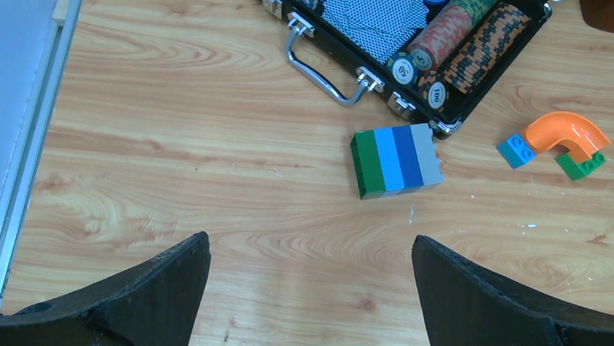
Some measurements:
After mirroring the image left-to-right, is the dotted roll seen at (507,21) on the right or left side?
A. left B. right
A
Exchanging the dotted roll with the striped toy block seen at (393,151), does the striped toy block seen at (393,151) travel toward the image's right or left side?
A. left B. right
B
